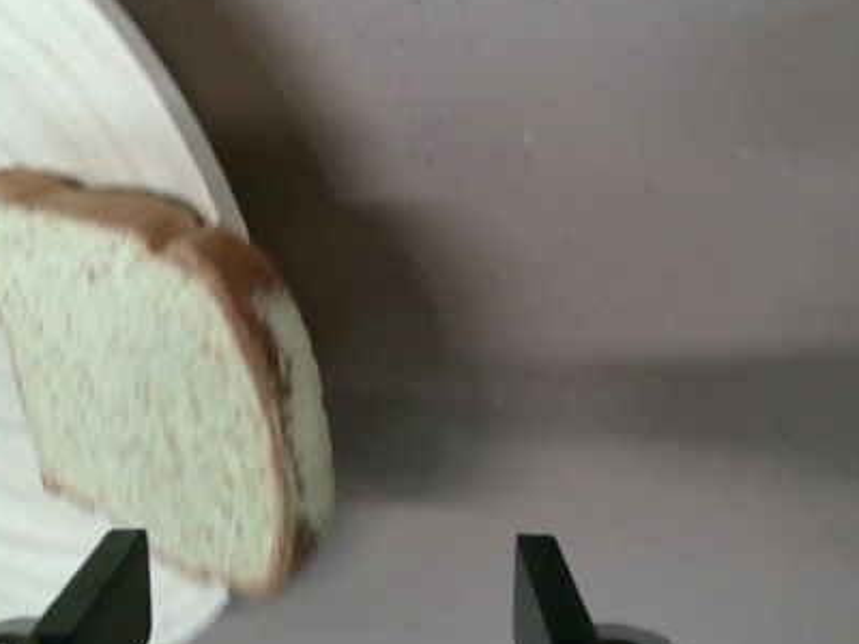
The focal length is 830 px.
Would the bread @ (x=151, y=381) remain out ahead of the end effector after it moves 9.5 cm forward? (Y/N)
N
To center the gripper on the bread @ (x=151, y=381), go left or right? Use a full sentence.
Relative to my fingers, the bread @ (x=151, y=381) is on my left.
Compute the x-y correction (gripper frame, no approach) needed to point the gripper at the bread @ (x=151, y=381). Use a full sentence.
It's 5.1 cm to the left and 2.4 cm up in the gripper's frame.
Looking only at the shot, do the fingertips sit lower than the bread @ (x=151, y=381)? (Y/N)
Y.
